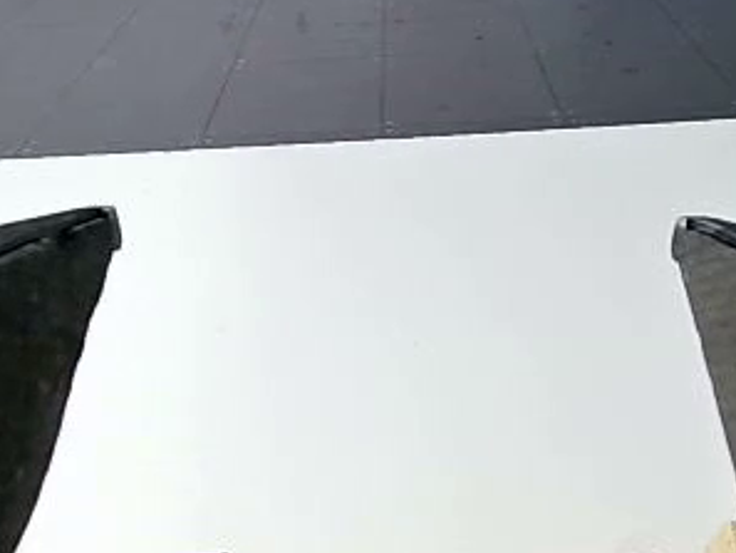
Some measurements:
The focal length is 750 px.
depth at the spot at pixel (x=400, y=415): 11.7 inches
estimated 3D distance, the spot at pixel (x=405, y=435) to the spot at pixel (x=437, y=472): 0.8 inches
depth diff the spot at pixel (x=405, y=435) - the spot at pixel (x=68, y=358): 8.0 inches
